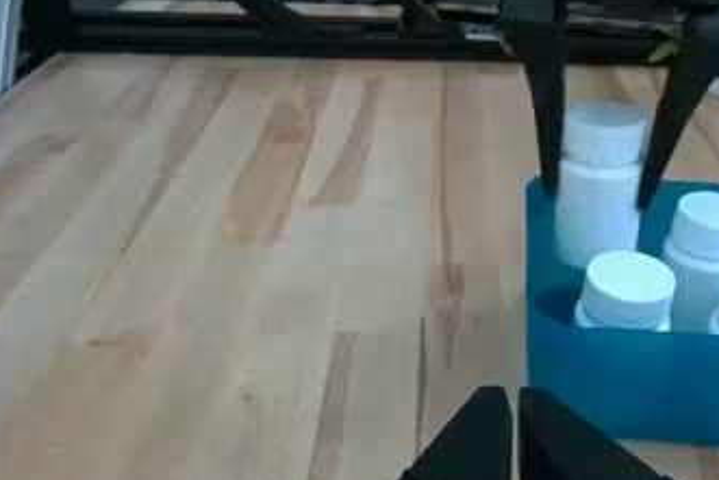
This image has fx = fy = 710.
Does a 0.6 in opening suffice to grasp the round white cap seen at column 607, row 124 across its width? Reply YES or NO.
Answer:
NO
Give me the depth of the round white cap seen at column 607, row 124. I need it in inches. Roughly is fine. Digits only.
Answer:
12
